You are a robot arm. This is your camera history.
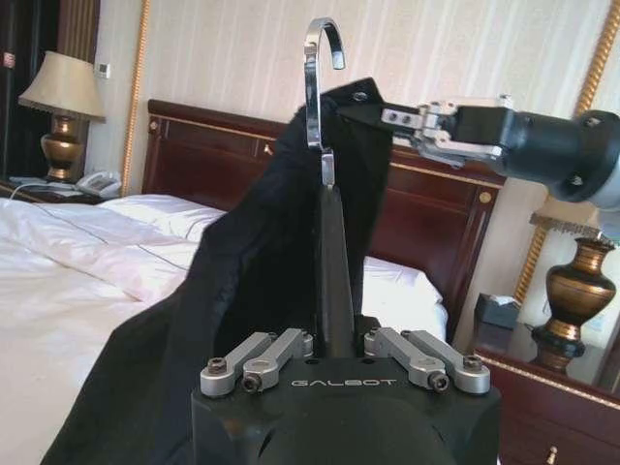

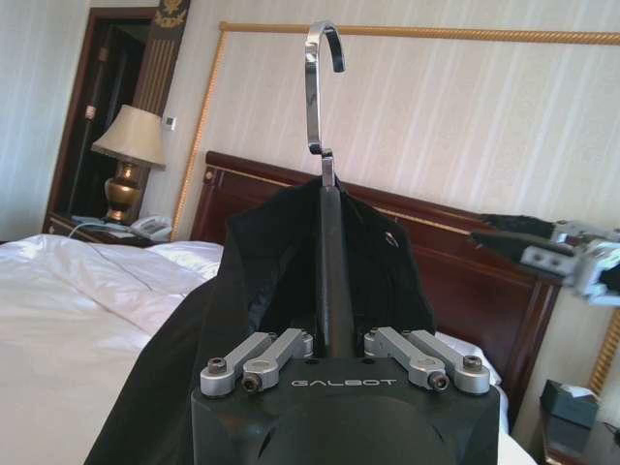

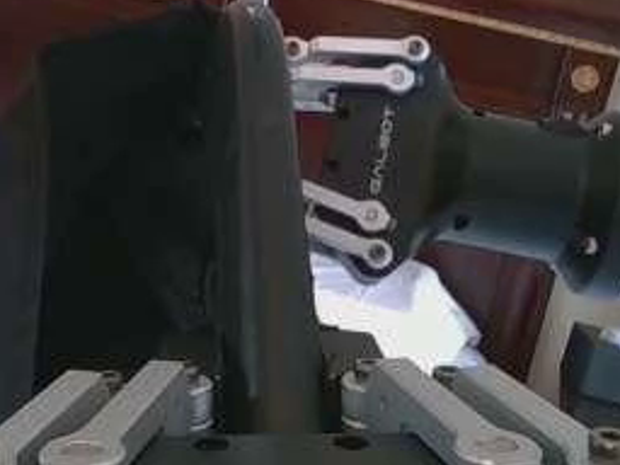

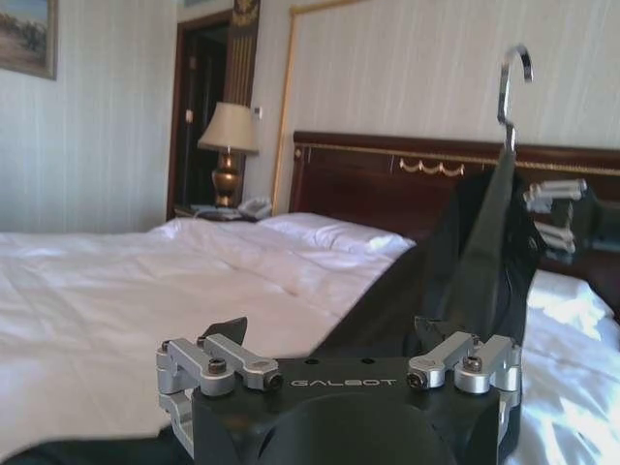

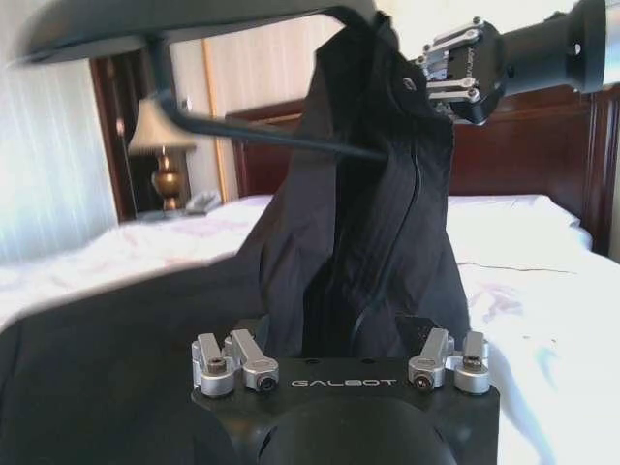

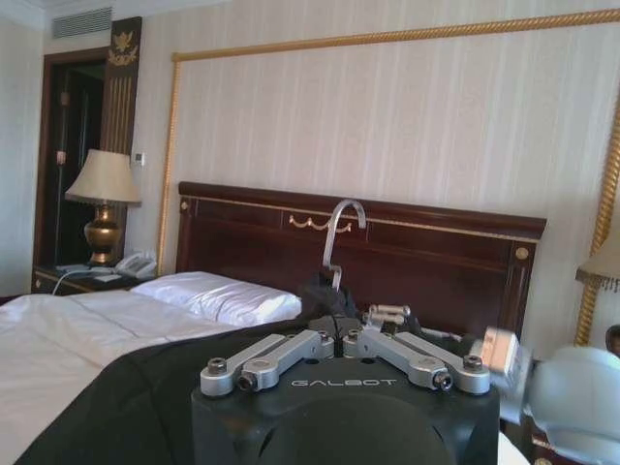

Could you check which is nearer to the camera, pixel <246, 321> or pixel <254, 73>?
pixel <246, 321>
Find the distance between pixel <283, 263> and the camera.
2.04 m
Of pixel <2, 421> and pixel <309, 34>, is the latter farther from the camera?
yes
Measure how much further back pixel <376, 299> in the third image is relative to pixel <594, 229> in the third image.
1.07 m
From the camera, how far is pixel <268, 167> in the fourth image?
2.83 m
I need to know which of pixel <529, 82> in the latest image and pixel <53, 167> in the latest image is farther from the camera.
pixel <53, 167> in the latest image
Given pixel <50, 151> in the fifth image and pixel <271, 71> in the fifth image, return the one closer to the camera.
pixel <271, 71> in the fifth image
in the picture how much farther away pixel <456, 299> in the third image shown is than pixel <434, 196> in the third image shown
1.42 m
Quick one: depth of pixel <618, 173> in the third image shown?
0.34 m
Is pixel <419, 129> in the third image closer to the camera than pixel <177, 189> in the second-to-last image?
yes
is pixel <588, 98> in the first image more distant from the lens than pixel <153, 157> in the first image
no
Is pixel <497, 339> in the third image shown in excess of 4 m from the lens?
no
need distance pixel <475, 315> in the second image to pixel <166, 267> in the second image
1.29 m
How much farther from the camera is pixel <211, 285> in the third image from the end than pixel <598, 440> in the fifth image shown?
0.77 m
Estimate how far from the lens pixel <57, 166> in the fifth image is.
3.22 m
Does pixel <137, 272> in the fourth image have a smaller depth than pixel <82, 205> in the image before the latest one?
yes
